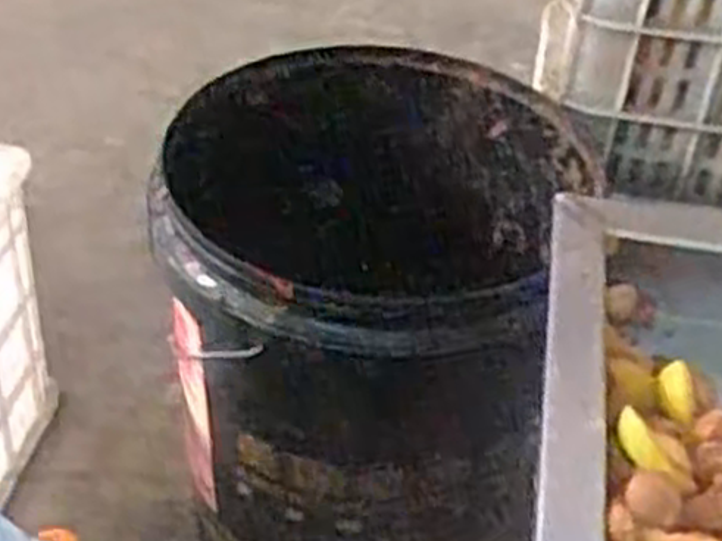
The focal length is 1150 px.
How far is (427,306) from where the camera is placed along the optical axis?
0.69 meters

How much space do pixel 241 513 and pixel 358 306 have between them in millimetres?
247

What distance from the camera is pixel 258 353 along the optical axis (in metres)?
0.72

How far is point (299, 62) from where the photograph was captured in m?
0.83

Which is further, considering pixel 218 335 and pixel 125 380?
pixel 125 380

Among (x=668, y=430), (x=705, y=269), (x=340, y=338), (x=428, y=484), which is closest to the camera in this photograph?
(x=668, y=430)

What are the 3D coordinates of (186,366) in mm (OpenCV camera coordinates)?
(-120, 66, 784)

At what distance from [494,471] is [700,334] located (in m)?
0.21

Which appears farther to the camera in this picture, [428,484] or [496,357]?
[428,484]

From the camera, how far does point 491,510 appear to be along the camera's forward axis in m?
0.82

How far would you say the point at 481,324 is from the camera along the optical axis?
69.0cm

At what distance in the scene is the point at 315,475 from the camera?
0.81 metres

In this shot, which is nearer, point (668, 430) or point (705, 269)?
point (668, 430)

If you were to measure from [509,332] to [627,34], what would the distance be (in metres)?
0.26

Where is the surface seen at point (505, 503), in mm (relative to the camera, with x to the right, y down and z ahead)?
(100, 163, 816)

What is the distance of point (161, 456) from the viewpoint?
101.3 centimetres

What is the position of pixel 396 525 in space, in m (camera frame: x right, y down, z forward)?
(0.025, 0.183, 0.831)

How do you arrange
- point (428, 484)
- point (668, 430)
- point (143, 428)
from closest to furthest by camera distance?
point (668, 430) < point (428, 484) < point (143, 428)

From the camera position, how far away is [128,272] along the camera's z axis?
1.16 m

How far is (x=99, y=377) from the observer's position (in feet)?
3.58

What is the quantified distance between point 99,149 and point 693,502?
0.96 m

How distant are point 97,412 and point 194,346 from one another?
354mm

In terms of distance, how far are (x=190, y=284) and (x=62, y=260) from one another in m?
0.49
